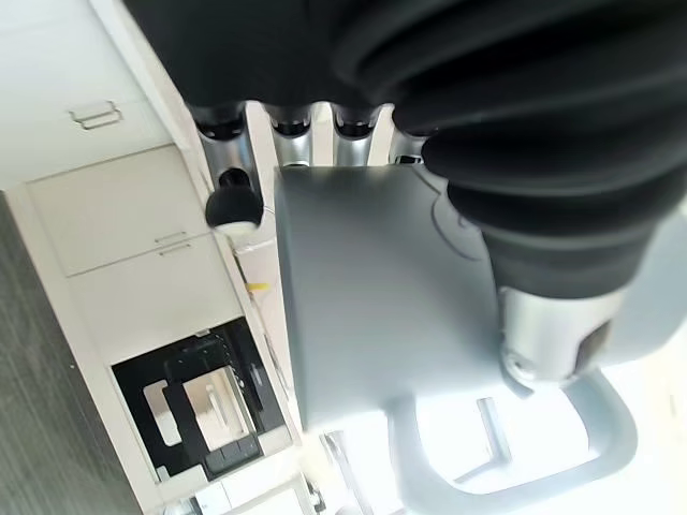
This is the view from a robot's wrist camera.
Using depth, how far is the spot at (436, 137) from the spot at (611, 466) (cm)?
9.2 cm.

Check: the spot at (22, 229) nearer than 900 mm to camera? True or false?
False.

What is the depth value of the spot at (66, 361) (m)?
1.341 m.

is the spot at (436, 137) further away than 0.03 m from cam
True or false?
True.

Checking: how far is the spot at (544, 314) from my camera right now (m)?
0.067 m.

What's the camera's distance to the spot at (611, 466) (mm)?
83 mm.

